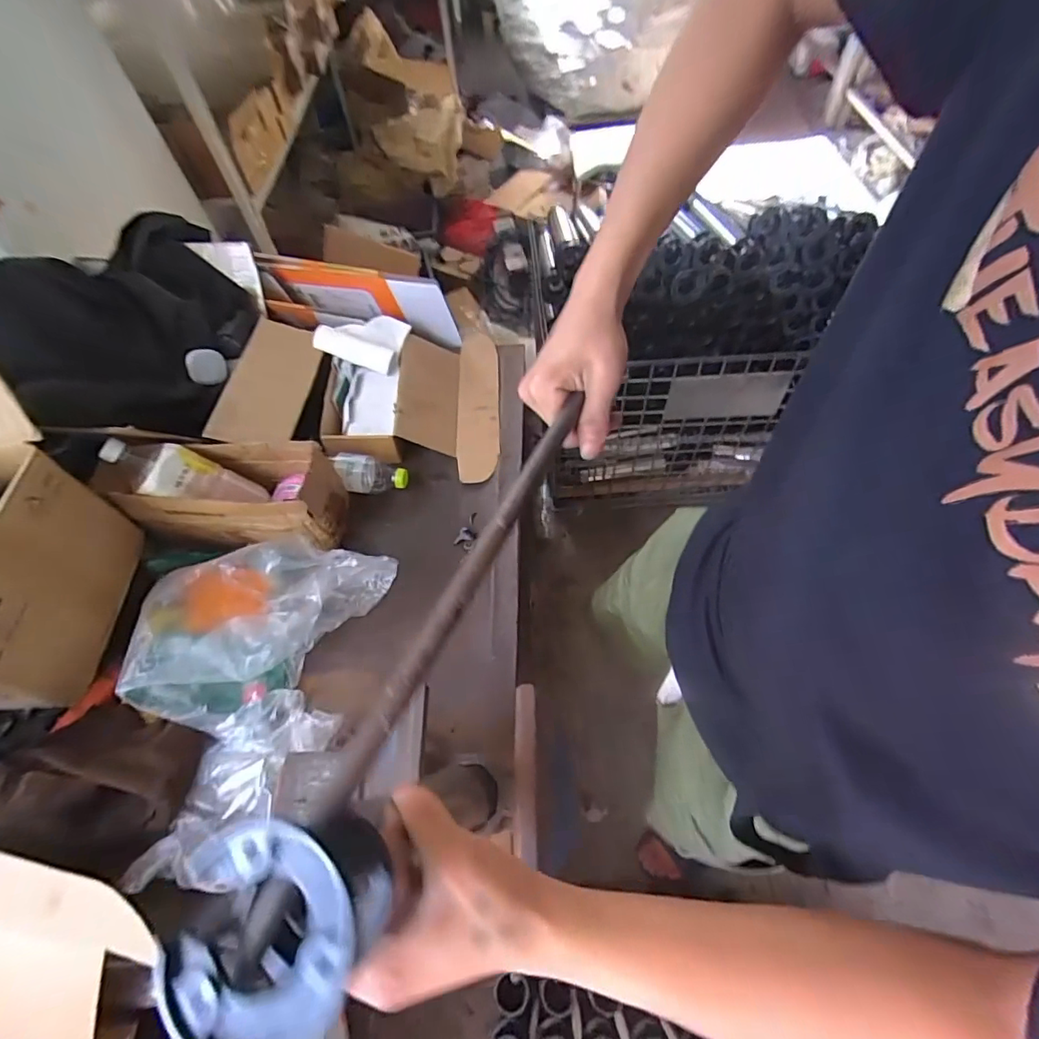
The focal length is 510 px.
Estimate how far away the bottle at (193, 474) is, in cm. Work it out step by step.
Opposite edges: (94, 480), (269, 493)
Physical span ~ 25.4 cm
Span in the image = sqrt((269 - 94)**2 + (493 - 480)**2) = 175 px
Depth = focal length * physical span / span in the image = 510 * 25.4 / 175 = 74.0 cm
